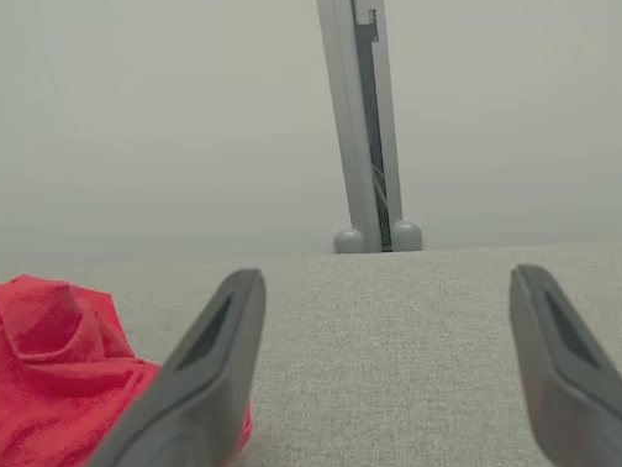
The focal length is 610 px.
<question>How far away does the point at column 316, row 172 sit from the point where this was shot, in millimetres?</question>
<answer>753 mm</answer>
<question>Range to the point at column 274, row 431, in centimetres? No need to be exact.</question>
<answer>30 cm</answer>
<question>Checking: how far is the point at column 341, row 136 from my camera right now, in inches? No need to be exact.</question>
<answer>29 in</answer>
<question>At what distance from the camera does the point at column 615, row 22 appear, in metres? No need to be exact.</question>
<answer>0.61 m</answer>
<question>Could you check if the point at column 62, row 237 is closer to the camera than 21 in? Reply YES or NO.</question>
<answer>NO</answer>
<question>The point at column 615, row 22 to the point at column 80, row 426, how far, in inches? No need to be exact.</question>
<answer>25 in</answer>
